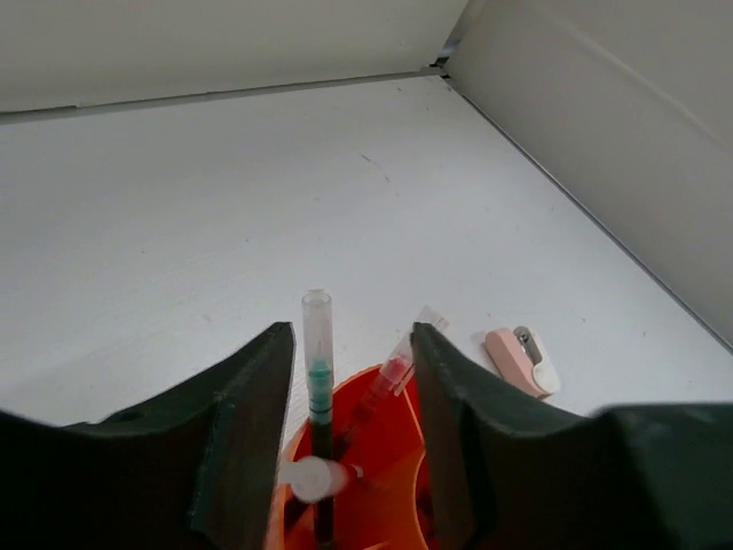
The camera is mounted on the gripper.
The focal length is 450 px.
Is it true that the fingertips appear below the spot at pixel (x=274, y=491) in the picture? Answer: No.
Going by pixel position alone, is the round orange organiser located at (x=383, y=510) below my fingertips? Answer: Yes.
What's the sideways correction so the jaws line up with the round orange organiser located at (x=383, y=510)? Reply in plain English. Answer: Lining my fingers up with the round orange organiser located at (x=383, y=510) takes a sideways move of 0.011 m to the right.
